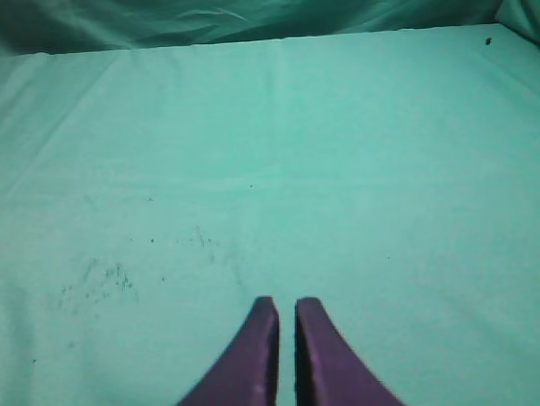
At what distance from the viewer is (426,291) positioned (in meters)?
0.297

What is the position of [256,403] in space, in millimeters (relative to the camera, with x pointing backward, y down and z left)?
(-73, 30, 2)

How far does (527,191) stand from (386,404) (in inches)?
13.39

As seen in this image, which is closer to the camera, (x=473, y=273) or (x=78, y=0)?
(x=473, y=273)

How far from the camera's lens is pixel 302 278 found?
31.7 cm

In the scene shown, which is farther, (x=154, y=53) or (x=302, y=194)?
(x=154, y=53)

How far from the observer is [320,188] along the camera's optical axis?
1.285 feet

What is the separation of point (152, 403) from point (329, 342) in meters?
0.203

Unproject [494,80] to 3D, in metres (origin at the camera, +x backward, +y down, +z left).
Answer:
(-0.504, -0.133, -0.243)

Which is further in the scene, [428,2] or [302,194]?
[428,2]

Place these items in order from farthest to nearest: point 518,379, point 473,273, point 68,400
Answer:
1. point 473,273
2. point 68,400
3. point 518,379

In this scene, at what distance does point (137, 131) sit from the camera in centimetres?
50.2

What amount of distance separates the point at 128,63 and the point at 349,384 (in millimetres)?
652

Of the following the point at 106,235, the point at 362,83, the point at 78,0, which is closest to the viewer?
the point at 106,235

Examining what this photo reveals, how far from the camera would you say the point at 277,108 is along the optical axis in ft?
1.669

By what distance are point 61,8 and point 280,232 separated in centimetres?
56.3

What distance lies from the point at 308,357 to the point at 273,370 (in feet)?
0.036

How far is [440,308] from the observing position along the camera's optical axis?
0.286m

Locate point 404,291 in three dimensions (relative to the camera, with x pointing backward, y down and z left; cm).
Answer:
(-29.9, 5.6, -8.5)

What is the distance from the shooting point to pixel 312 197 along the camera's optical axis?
383 millimetres

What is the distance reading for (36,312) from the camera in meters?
0.323

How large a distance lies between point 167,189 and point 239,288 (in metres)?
0.138

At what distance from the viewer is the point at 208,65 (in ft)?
2.032
